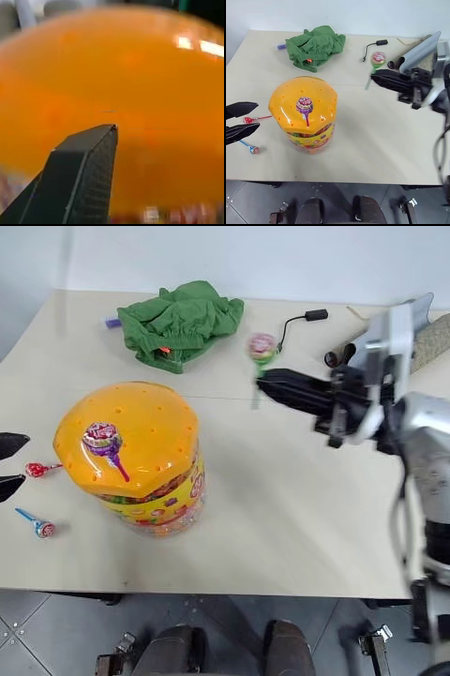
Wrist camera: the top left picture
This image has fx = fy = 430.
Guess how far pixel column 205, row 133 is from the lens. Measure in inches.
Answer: ~4.9 inches
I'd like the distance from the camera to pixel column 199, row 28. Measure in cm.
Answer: ~17.4 centimetres
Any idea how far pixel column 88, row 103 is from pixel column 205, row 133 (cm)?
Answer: ~3.6 centimetres
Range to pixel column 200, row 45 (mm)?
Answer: ~156 millimetres
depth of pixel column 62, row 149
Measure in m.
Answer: ~0.083 metres
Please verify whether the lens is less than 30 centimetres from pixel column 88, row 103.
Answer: Yes
